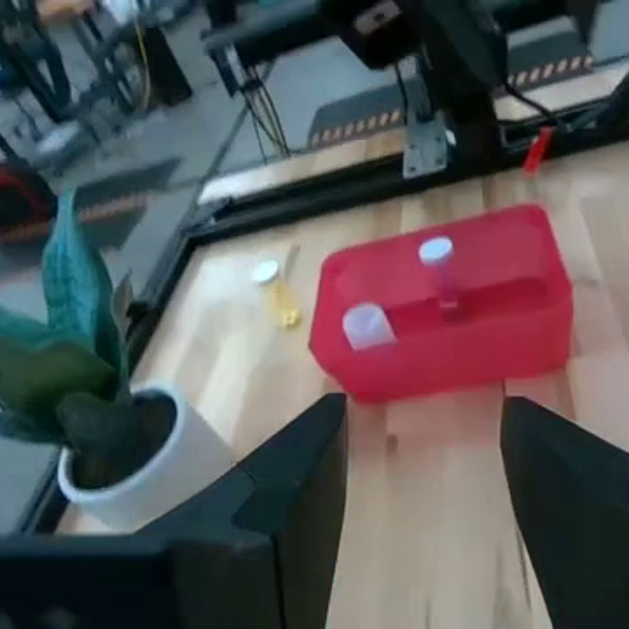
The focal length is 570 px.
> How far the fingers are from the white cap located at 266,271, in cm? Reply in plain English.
Measured at the fingertips, my distance to the white cap located at 266,271 is 43.5 cm.
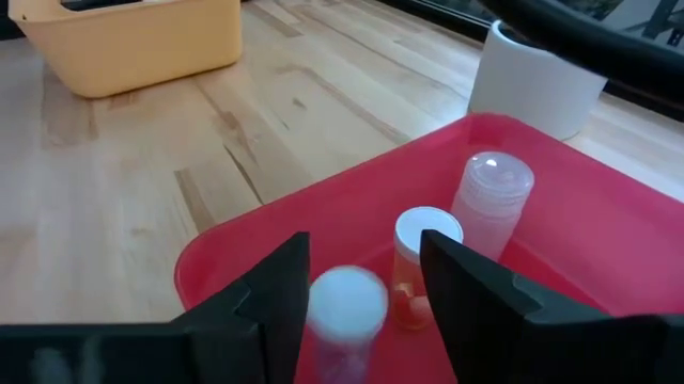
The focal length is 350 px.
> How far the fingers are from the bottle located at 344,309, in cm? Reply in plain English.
Measured at the fingertips, my distance to the bottle located at 344,309 is 2.3 cm.
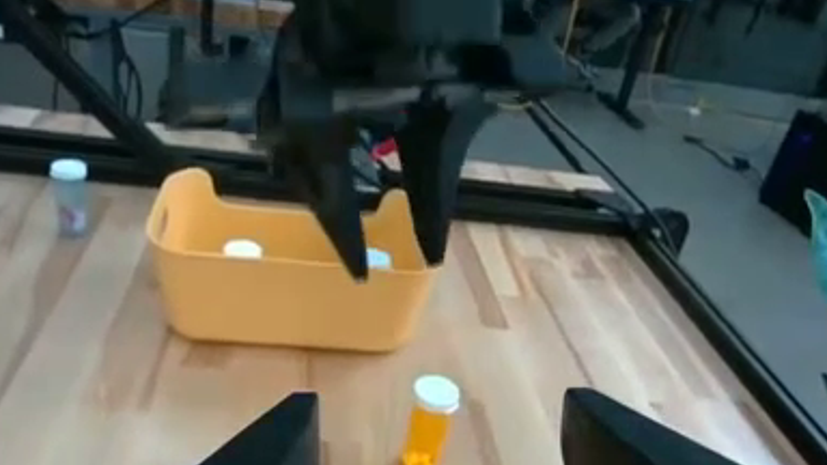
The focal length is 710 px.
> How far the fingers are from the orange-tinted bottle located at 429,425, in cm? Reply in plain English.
Measured at the fingertips, my distance to the orange-tinted bottle located at 429,425 is 29.0 cm.
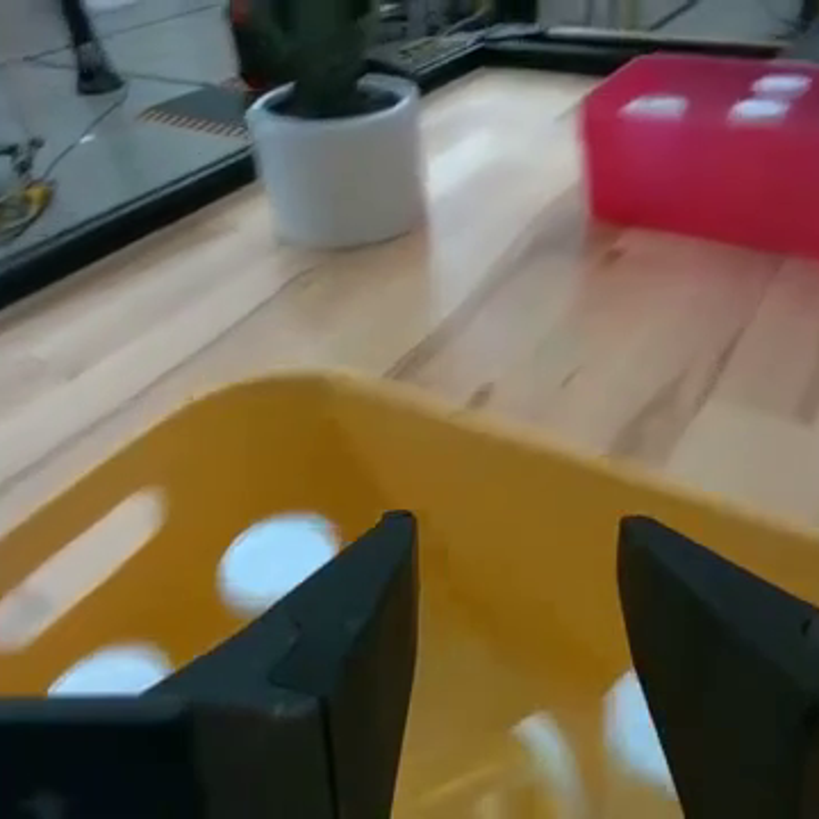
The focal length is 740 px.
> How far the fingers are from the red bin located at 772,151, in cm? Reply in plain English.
Measured at the fingertips, my distance to the red bin located at 772,151 is 33.3 cm.
